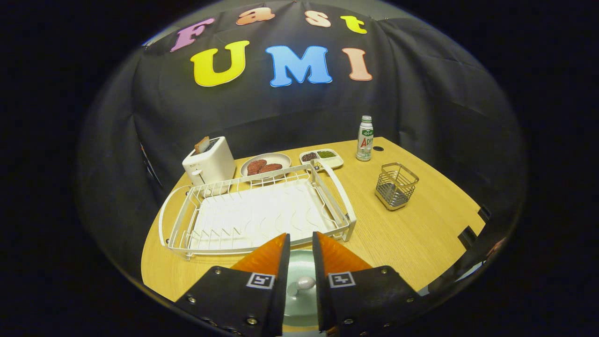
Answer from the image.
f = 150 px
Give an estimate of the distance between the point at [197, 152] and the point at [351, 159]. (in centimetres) 58.5 cm
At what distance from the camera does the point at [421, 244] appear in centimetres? 22.0 cm
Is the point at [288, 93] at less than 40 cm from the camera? no
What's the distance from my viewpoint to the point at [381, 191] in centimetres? 37.9 cm
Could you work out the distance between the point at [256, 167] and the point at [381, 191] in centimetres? 45.7 cm
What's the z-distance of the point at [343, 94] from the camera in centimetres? 75.5 cm
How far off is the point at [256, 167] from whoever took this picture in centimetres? 58.8 cm
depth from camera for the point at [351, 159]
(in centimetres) 60.9 cm
